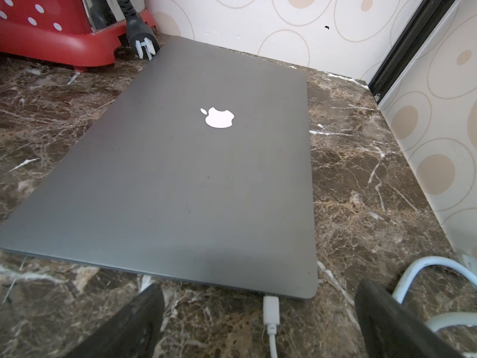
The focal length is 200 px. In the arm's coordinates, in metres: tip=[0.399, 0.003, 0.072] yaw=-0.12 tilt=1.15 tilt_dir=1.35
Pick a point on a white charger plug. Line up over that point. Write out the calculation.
White charger plug: at (271, 305)
Going straight down, the gripper lands at: (244, 310)
Error right in the picture ≈ 0.017 m
Error up in the picture ≈ 0.002 m
Picture right, in the arm's axes = (cos(yaw), sin(yaw)) = (cos(-0.12), sin(-0.12)) = (0.993, -0.120)
Picture up, in the arm's axes = (-sin(yaw), cos(yaw)) = (0.120, 0.993)
Move = error right · picture right + error up · picture up = 0.017 · (0.993, -0.120) + 0.002 · (0.120, 0.993) = (0.017, 0.000) m
New position = tip + move = (0.399, 0.003) + (0.017, 0.000) = (0.416, 0.003) m
Length of the move = √(0.017² + 0.000²) = 0.017 m
Lined up before moving (within 0.02 m)? 0.017 < 0.02, so yes
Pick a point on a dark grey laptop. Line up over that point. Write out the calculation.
Dark grey laptop: at (177, 173)
Going straight down, the gripper lands at: (244, 310)
Error right in the picture ≈ -0.066 m
Error up in the picture ≈ 0.091 m
Picture right, in the arm's axes = (cos(yaw), sin(yaw)) = (cos(-0.12), sin(-0.12)) = (0.993, -0.120)
Picture up, in the arm's axes = (-sin(yaw), cos(yaw)) = (0.120, 0.993)
Move = error right · picture right + error up · picture up = -0.066 · (0.993, -0.120) + 0.091 · (0.120, 0.993) = (-0.055, 0.098) m
New position = tip + move = (0.399, 0.003) + (-0.055, 0.098) = (0.344, 0.101) m
Length of the move = √((-0.055)² + 0.098²) = 0.112 m
Lined up before moving (within 0.02 m)? 0.112 ≥ 0.02, so no
